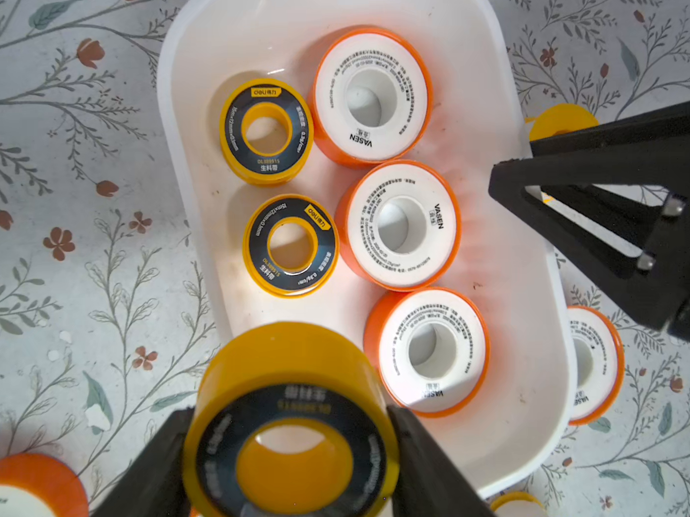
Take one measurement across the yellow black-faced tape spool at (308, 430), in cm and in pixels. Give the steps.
Actual span ≈ 4.8 cm
Edges: (189, 430), (393, 430)
Apparent span = 393 − 189 = 204 px
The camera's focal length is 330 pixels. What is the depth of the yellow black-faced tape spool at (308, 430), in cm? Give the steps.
Depth = focal length × actual span ÷ apparent span = 330 × 4.8 ÷ 204 = 7.8 cm
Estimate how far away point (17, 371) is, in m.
0.189
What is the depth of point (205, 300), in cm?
20.4
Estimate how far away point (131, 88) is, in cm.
19.8
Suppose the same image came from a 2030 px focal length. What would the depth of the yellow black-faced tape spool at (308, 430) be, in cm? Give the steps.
Depth = focal length × actual span ÷ apparent span = 2030 × 4.8 ÷ 204 = 47.8 cm
